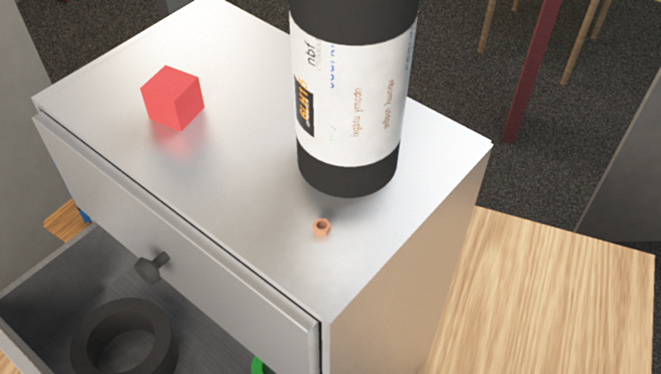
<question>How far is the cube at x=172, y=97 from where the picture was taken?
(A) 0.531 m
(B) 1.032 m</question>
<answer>A</answer>
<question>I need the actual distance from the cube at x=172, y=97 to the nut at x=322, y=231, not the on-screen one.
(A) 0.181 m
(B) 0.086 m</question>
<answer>A</answer>
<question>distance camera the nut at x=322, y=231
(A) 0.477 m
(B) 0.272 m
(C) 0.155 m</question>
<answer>A</answer>
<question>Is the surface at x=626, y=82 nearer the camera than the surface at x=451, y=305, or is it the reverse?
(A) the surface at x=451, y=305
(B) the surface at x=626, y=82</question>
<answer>A</answer>
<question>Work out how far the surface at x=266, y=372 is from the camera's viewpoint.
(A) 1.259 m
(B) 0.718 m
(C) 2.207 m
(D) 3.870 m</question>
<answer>B</answer>
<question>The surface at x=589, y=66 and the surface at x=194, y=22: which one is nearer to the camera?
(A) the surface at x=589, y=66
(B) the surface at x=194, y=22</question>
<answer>B</answer>
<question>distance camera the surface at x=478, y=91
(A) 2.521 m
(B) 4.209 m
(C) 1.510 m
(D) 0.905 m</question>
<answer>A</answer>
